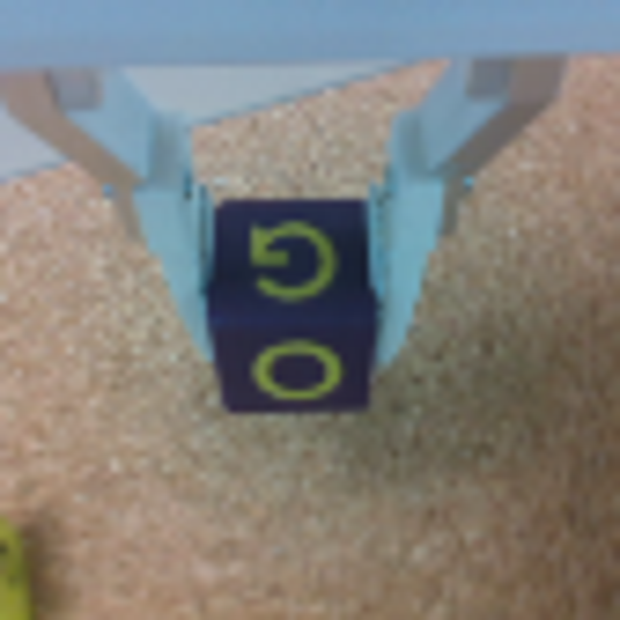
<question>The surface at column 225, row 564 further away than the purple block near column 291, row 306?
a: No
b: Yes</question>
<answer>b</answer>
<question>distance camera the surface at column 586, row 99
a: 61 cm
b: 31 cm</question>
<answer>b</answer>
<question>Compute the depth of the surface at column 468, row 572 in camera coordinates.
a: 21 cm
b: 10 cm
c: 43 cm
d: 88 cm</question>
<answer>a</answer>
